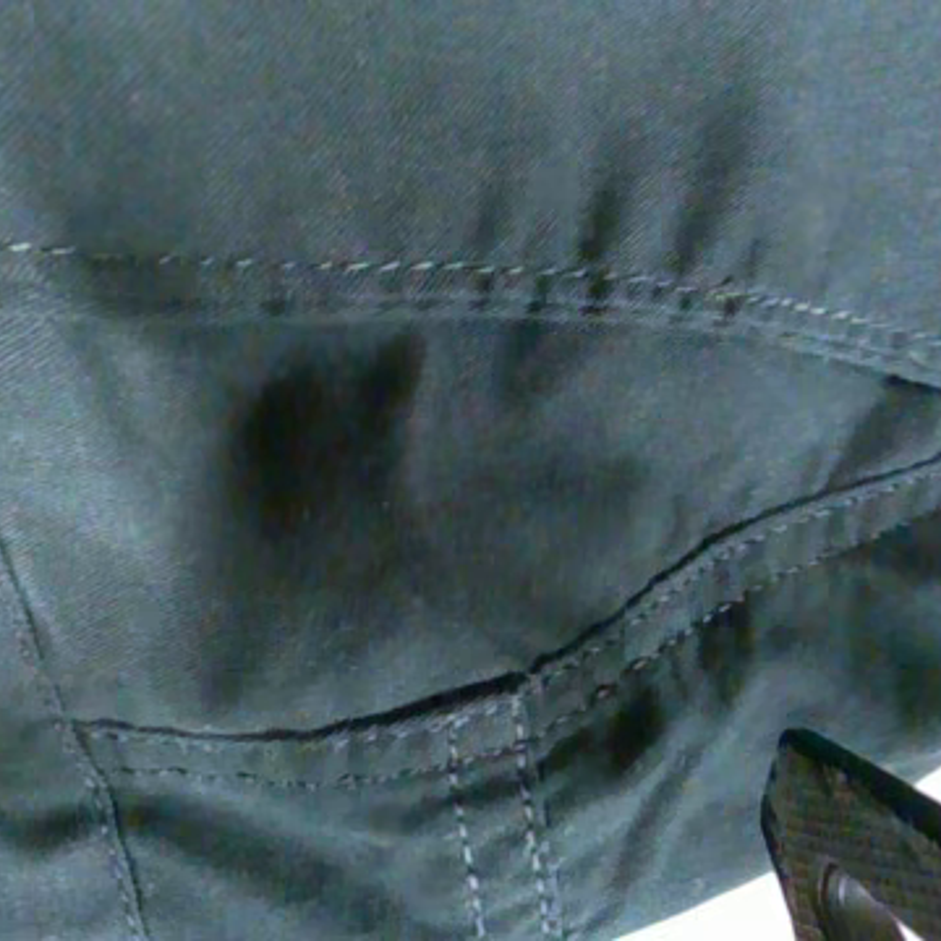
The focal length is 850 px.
| the black garment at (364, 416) alignment move from the gripper's centerline | right by 0 mm, then up by 35 mm |
| the black garment offset from the fingertips along pointing direction | 19 mm |
